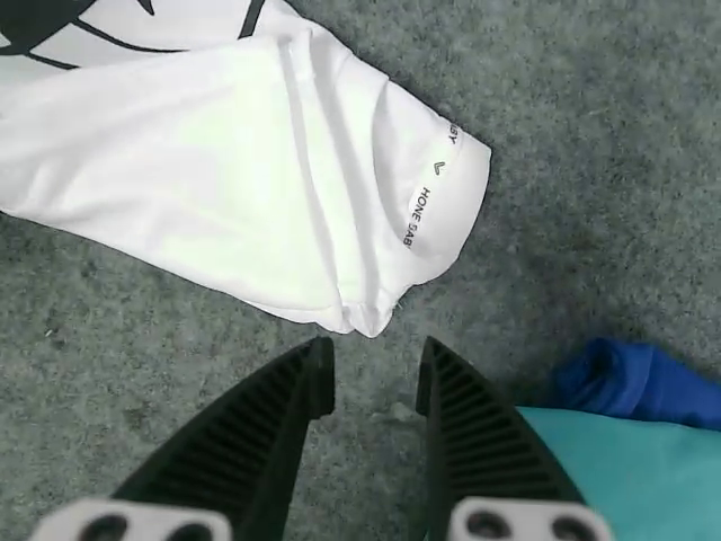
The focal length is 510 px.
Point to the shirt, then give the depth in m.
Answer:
(225, 192), 0.214 m

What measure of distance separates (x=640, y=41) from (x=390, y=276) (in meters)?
0.159

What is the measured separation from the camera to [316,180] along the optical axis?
21.7 centimetres

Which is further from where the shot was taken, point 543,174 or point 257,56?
point 543,174

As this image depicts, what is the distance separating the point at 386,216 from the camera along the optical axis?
0.223m

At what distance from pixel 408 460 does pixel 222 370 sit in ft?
0.324

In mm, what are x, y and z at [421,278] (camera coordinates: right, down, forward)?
(23, 4, 232)

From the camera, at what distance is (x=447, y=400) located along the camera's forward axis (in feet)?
0.350

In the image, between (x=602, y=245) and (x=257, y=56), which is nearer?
(x=257, y=56)

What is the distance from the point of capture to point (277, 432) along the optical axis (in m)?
0.097

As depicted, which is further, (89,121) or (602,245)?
(602,245)

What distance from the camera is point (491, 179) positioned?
0.769ft

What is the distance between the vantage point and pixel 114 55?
20.4 cm

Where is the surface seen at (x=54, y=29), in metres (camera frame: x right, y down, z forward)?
(-0.125, -0.095, 0.200)

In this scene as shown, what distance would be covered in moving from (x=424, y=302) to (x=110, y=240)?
0.452ft

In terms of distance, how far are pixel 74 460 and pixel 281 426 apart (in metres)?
0.176

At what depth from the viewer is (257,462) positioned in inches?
3.54

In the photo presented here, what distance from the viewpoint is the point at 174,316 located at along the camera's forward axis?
8.72 inches
